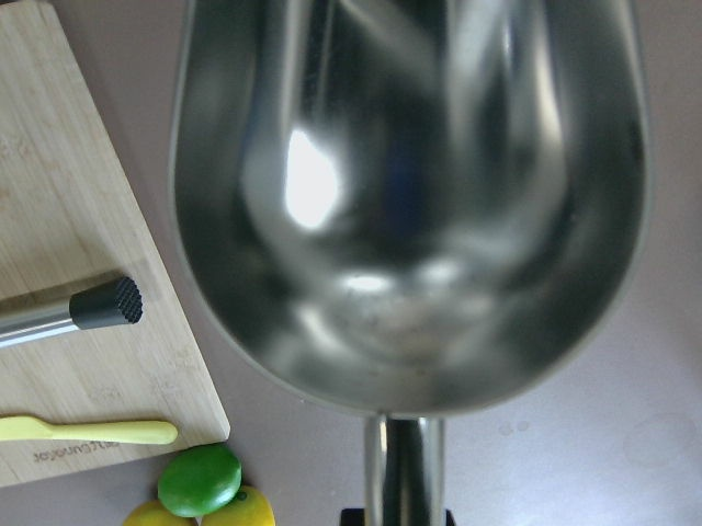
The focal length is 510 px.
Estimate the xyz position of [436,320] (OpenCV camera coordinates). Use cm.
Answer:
(1.5, 1.0, 9.0)

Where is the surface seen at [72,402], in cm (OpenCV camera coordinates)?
(-20.9, 10.6, 37.9)

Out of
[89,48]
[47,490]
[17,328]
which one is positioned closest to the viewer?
[89,48]

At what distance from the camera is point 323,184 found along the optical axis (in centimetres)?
9.5

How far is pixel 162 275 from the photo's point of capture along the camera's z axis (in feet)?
1.151

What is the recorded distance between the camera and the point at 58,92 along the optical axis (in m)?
0.290

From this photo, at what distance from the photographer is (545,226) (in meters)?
0.093

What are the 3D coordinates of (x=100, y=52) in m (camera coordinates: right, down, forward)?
(-0.148, -0.123, 0.297)

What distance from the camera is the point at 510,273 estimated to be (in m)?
0.092

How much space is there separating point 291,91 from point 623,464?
526mm

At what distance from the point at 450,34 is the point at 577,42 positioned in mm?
27

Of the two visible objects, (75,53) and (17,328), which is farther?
(17,328)

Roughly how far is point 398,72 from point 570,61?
35 mm

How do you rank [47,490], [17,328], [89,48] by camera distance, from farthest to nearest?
[47,490] → [17,328] → [89,48]

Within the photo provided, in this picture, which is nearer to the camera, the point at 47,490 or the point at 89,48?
the point at 89,48

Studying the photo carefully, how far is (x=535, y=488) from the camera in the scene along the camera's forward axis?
19.27 inches

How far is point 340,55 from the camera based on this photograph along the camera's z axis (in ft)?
0.312

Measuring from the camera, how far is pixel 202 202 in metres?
0.096

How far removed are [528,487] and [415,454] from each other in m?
0.473

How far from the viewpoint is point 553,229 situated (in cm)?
9.3

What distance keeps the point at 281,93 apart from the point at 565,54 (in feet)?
0.184

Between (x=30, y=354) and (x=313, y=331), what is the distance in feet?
1.166
